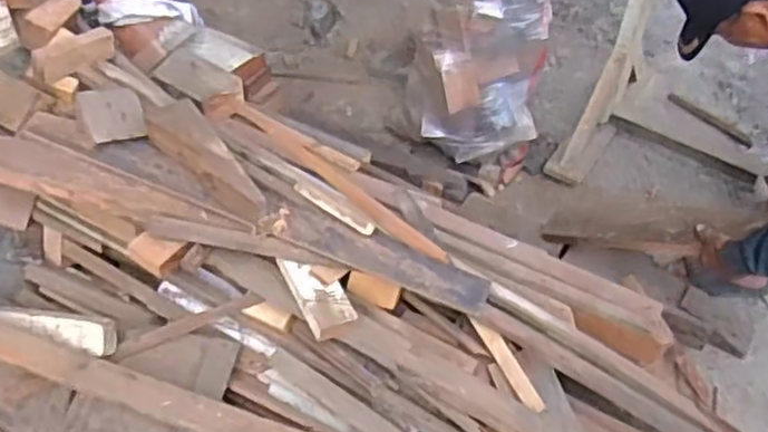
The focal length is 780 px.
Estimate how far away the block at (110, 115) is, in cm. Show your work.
Edges: (74, 115), (144, 115)
Real span ≈ 13.1 cm
Span in the image = 144 − 74 = 70 px
Distance from the camera = focal length × real span / span in the image = 780 × 13.1 / 70 = 146.0 cm
